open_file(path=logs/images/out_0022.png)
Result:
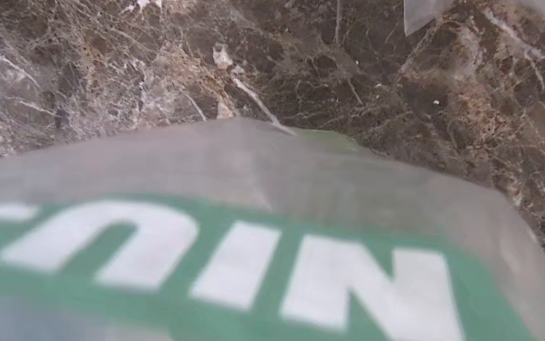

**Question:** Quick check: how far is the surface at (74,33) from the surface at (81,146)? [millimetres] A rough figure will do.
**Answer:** roughly 77 mm

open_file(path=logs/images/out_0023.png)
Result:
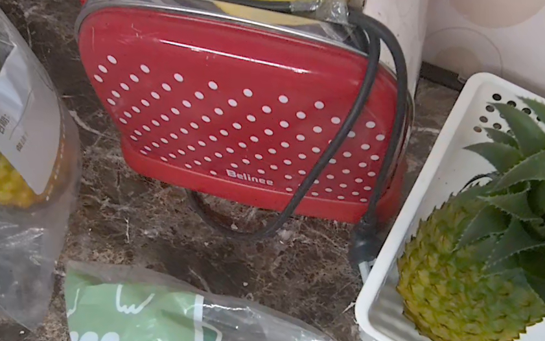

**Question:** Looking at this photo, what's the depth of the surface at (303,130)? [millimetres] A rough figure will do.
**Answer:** Around 321 mm.

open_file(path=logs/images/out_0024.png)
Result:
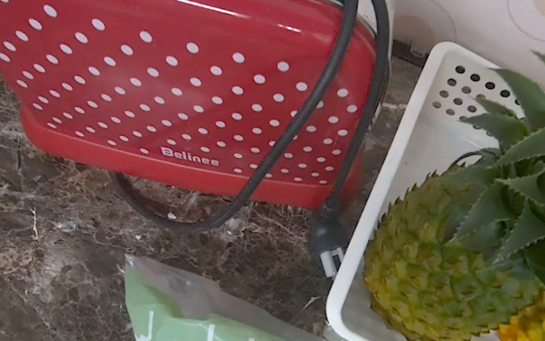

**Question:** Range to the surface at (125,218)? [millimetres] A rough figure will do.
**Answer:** Roughly 373 mm from the viewpoint.

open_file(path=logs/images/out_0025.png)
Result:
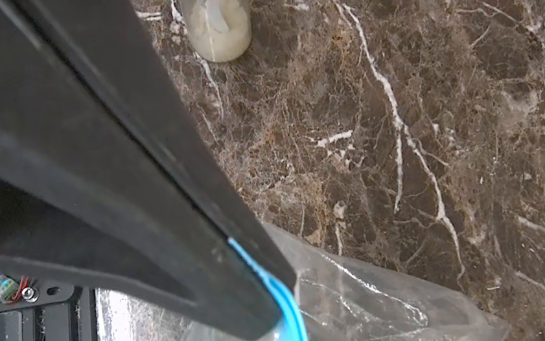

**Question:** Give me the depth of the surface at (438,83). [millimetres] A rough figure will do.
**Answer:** The surface at (438,83) sits about 475 mm away.

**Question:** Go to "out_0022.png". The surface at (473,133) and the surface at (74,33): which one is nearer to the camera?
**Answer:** The surface at (473,133), I think.

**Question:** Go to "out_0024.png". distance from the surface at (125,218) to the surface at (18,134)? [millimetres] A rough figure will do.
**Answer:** Roughly 114 mm.

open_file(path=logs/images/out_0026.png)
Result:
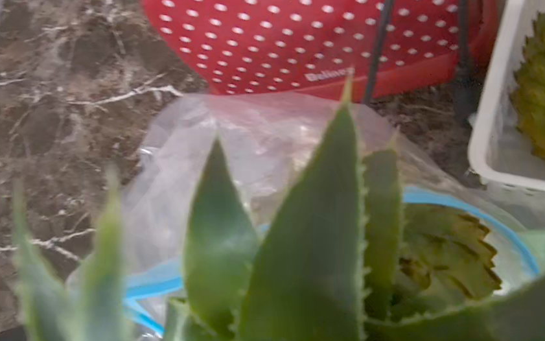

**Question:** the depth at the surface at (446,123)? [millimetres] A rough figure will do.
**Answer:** Roughly 392 mm.

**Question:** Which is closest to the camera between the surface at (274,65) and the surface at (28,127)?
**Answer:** The closer one is the surface at (274,65).

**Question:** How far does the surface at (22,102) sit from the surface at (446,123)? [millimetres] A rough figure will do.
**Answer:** ~571 mm

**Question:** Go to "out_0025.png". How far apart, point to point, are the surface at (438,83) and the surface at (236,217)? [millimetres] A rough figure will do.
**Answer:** approx 441 mm

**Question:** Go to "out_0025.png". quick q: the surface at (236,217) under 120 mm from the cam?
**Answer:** yep

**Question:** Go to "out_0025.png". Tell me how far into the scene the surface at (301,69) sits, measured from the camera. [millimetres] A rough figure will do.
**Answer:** Approximately 480 mm.

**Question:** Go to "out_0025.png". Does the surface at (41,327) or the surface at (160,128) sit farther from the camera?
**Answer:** Farther: the surface at (41,327)

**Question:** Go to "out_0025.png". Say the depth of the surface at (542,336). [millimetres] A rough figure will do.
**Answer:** Its depth is about 375 mm.

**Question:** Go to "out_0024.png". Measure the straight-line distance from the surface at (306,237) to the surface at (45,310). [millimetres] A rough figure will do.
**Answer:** It comes to 212 mm.

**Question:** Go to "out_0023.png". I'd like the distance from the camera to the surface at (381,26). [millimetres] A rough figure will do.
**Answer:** Approximately 266 mm.

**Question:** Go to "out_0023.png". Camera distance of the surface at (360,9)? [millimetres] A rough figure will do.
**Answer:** The camera is 291 mm from the surface at (360,9).

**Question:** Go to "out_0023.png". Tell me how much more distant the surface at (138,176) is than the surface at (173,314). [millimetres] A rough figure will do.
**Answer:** Close to 182 mm.

